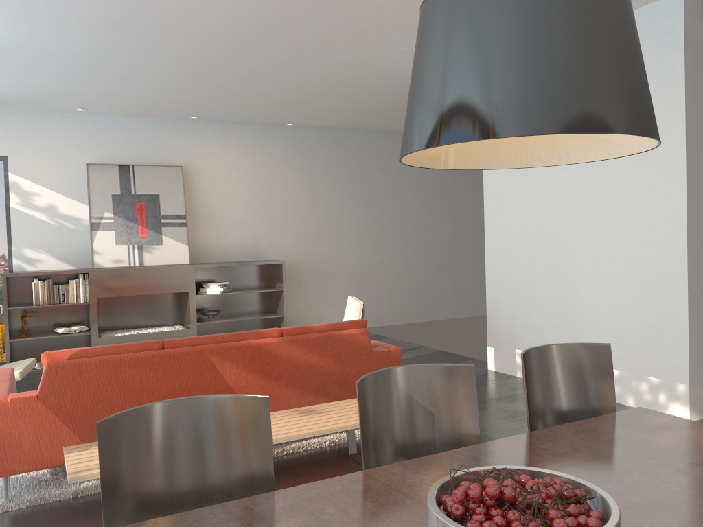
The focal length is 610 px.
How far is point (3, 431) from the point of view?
326cm

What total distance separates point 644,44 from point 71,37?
4.56m

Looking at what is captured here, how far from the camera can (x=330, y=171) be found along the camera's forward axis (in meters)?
9.45

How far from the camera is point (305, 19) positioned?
4741mm

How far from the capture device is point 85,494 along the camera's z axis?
11.5ft

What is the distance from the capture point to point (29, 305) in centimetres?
708

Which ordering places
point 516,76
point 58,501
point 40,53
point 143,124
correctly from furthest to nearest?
point 143,124, point 40,53, point 58,501, point 516,76

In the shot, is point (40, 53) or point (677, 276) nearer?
point (677, 276)

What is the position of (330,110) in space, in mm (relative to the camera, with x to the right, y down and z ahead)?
(-277, -1960, 8057)

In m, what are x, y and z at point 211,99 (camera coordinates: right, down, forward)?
(-1.68, -1.89, 7.28)

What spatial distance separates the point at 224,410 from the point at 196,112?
6.75 m

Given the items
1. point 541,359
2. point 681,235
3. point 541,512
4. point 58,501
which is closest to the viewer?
point 541,512

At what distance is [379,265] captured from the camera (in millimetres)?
9872

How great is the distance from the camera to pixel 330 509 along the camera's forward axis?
1.60 m

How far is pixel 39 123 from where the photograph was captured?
759cm

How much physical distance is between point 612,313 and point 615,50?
4313 millimetres

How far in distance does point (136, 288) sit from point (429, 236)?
16.2ft

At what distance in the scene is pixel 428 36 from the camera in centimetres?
129

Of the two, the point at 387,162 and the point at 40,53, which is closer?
the point at 40,53

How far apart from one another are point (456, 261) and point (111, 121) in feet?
19.4

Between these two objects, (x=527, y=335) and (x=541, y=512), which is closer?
(x=541, y=512)

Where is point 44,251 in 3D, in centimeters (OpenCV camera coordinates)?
(-385, -8, 762)

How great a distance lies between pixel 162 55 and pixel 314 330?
310 centimetres
